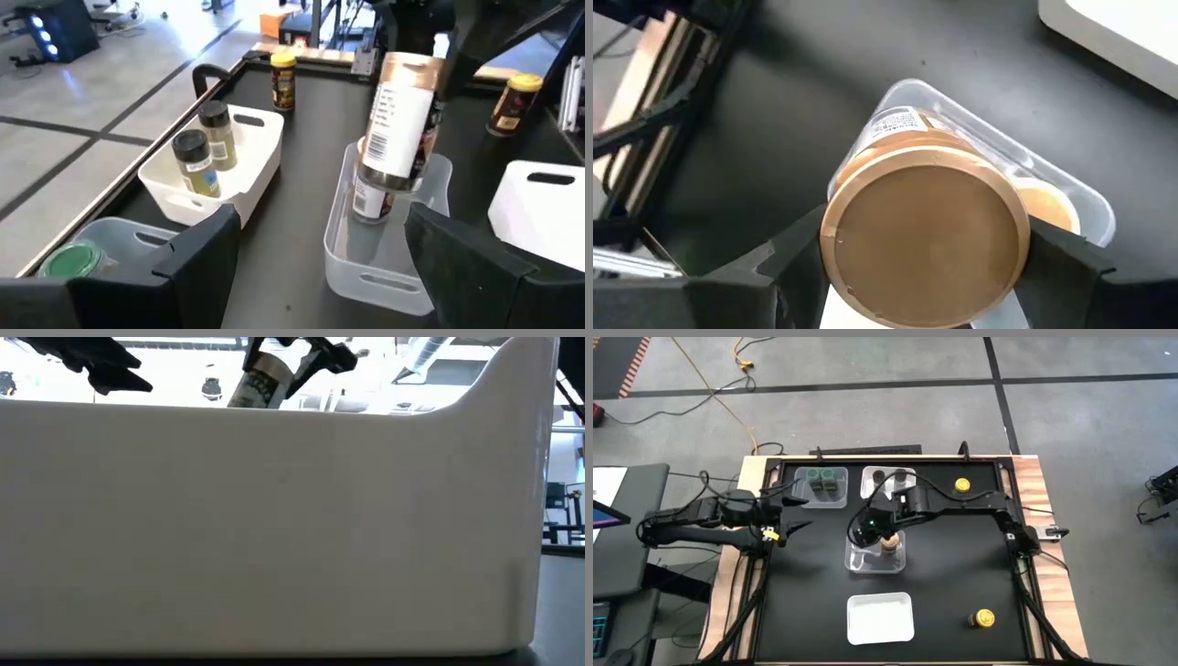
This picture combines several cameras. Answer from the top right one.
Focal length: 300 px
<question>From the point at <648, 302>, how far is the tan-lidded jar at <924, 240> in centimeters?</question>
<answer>5.7 cm.</answer>
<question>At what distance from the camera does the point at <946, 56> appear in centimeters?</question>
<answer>31.8 cm.</answer>
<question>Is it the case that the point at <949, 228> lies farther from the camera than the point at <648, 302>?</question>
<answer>Yes.</answer>
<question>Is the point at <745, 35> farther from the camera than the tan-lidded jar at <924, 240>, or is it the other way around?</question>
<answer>The point at <745, 35>.</answer>
